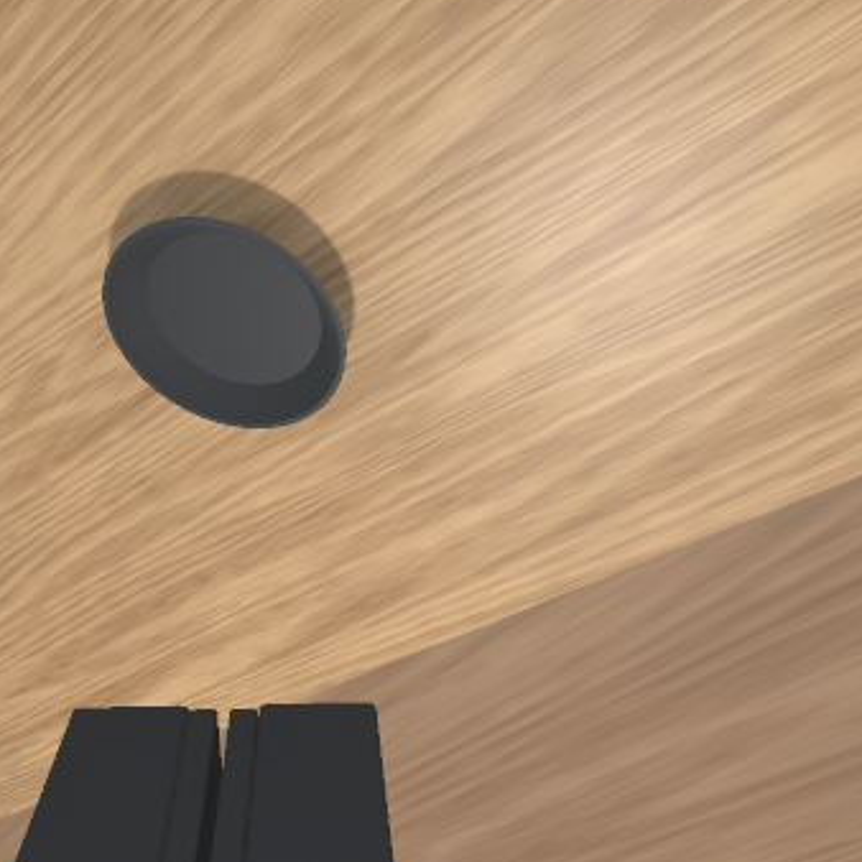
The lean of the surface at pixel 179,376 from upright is 45 deg.
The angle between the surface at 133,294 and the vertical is 46 deg.
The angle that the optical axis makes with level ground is 47 deg.
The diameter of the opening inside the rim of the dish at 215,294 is 71mm.
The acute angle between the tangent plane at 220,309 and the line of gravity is 90 deg.
